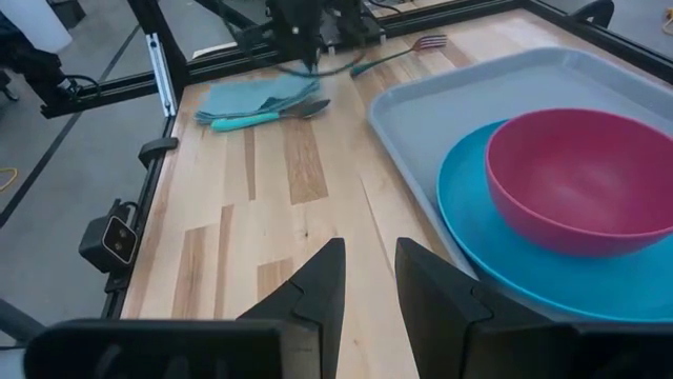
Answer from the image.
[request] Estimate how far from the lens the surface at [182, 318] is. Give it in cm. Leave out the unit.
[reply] 32.9
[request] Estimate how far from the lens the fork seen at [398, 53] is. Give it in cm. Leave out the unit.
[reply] 64.7
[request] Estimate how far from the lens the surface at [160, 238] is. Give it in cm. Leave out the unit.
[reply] 40.7
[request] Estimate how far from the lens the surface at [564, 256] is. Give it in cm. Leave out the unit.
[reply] 31.0
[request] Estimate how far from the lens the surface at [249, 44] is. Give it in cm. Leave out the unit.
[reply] 47.8
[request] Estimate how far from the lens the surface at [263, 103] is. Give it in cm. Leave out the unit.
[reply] 57.5
